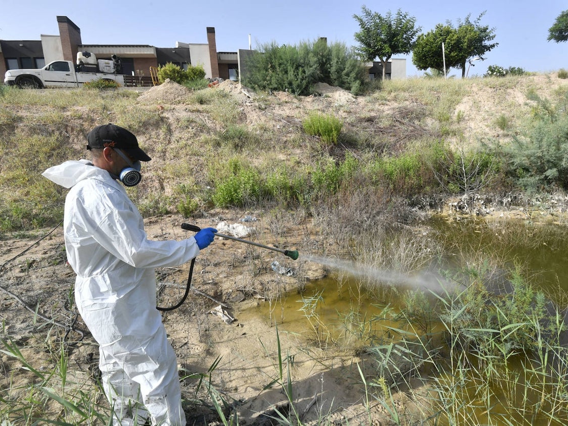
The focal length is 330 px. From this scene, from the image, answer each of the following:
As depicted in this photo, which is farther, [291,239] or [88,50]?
[88,50]

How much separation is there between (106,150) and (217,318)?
2346 mm

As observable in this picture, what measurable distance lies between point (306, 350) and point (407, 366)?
942mm

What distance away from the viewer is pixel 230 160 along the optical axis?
8.61 meters

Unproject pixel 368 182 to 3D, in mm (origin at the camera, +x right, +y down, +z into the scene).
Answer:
(1931, -702, 7474)

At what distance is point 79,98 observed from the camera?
460 inches

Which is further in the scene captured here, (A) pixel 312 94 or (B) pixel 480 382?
(A) pixel 312 94

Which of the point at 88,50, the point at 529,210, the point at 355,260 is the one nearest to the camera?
the point at 355,260

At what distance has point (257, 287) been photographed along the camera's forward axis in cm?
432

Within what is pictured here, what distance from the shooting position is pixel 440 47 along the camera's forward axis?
66.5 feet

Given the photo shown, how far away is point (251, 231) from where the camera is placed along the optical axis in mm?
5869

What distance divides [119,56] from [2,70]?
809 cm

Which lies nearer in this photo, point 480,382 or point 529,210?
point 480,382

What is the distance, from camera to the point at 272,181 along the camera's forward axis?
7.53 m

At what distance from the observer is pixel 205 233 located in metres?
2.18

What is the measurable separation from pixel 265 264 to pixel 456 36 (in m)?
21.5

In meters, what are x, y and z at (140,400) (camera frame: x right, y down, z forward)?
(-0.92, 1.20, 2.11)

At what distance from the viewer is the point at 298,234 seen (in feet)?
20.1

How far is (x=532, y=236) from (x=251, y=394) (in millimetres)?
5864

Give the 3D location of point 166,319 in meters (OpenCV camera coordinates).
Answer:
(-1.31, 1.18, 3.66)

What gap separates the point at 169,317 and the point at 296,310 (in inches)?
57.8

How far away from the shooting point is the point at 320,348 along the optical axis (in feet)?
10.6

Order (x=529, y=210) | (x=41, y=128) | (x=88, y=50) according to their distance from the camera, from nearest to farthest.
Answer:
(x=529, y=210) < (x=41, y=128) < (x=88, y=50)
